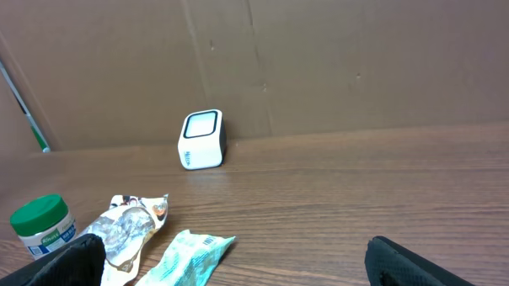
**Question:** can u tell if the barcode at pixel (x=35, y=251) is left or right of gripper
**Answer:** For the barcode at pixel (x=35, y=251), it's left.

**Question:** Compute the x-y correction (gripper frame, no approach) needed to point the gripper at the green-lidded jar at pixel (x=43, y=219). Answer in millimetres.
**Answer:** The gripper should go 264 millimetres left and 170 millimetres down.

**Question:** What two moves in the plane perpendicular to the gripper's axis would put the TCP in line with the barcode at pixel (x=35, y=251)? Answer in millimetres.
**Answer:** To line the gripper up with the barcode at pixel (x=35, y=251) in its own frame, it should move 282 millimetres left and 216 millimetres down.

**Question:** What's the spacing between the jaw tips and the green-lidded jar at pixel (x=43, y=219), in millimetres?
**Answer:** I estimate 384 millimetres.

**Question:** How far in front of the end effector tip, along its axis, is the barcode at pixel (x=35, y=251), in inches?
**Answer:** 8.3 inches along the approach axis.

